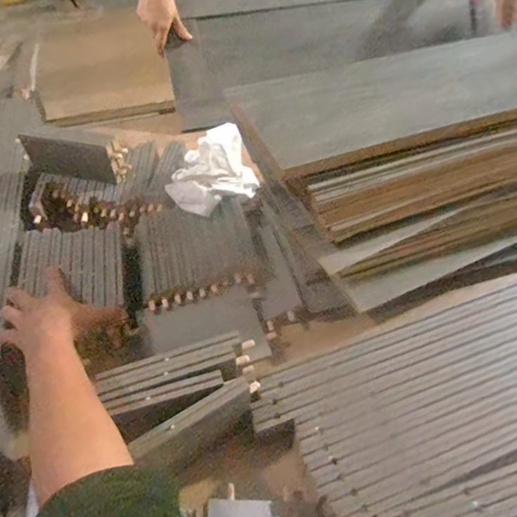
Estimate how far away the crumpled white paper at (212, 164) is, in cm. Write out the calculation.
Opposite edges: (165, 190), (242, 157)
Real size ~ 13.1 cm
Apparent size = sqrt((242 - 165)**2 + (190 - 157)**2) = 84 px
Focal length ~ 400 px
Depth = focal length * real size / apparent size = 400 * 13.1 / 84 = 62.4 cm
